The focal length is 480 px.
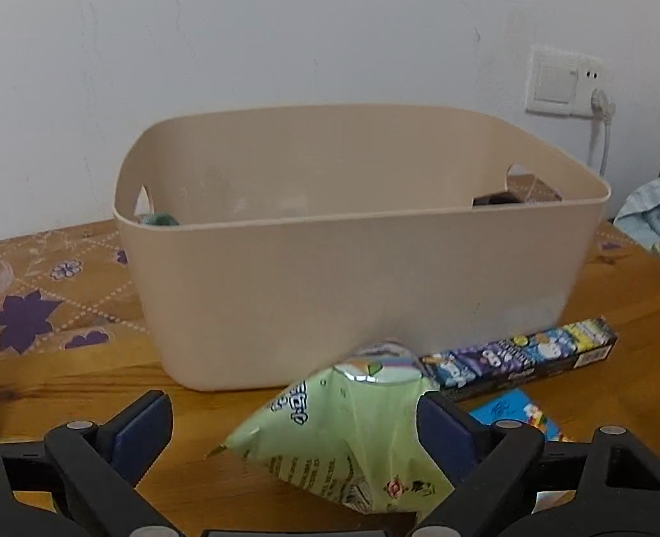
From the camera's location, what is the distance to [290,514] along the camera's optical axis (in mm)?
208

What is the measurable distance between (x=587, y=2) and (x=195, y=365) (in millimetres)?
651

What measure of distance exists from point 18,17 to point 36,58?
4.6 cm

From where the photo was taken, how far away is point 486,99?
1.777 feet

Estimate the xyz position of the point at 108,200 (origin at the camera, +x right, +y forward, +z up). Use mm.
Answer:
(-227, 453, 71)

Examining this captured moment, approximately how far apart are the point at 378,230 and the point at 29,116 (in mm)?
373

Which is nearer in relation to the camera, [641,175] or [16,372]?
[16,372]

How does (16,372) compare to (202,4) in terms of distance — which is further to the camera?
(202,4)

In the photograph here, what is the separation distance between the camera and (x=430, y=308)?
254 mm

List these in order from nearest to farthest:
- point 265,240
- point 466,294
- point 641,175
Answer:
point 265,240, point 466,294, point 641,175

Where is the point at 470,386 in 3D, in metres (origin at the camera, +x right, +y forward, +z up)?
(0.082, 0.264, -0.067)

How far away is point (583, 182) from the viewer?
292 millimetres

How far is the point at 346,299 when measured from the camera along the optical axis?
236 millimetres

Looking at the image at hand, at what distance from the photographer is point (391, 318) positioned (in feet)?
0.825

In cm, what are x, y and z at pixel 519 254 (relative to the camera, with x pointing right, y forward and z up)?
(10.4, 24.7, 0.8)

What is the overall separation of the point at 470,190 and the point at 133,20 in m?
0.349

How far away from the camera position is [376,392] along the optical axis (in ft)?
0.567

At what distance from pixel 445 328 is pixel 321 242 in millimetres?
101

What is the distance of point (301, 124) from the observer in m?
0.384

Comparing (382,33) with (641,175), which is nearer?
(382,33)

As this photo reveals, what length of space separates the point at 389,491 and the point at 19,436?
216 millimetres

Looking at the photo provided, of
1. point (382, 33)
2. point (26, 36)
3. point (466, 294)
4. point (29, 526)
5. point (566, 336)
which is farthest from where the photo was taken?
point (382, 33)

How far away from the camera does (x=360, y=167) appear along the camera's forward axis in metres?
0.414
